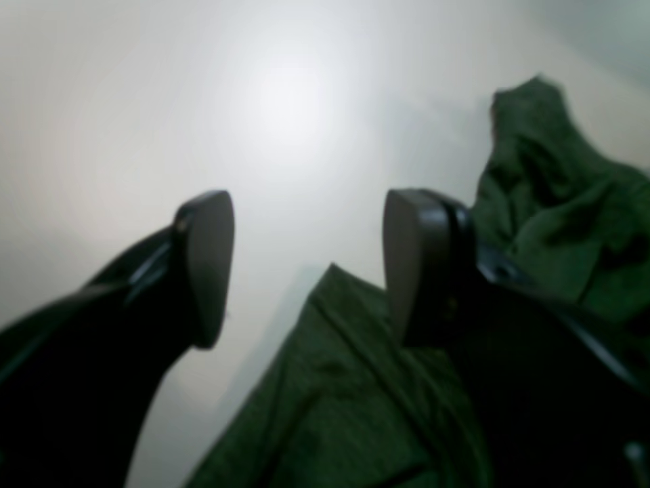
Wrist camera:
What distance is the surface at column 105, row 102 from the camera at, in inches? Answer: 9.0 inches
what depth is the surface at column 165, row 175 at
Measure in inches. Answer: 8.5 inches
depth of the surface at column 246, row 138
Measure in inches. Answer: 9.4 inches
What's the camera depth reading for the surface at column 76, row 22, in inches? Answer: 9.9 inches
